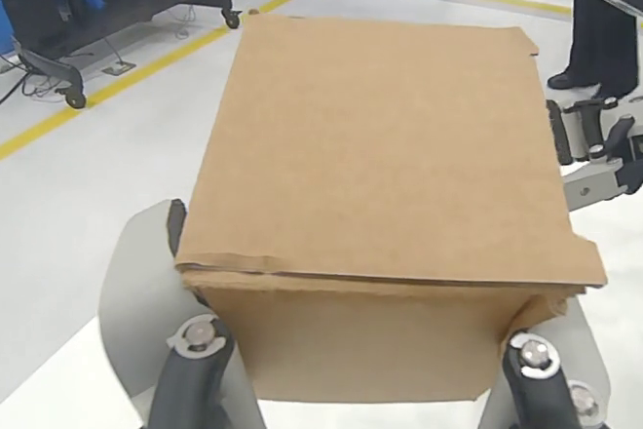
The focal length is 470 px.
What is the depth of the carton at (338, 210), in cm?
9.4
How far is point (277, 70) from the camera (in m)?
0.113
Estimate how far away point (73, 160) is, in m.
1.590
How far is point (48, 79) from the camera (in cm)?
202.3
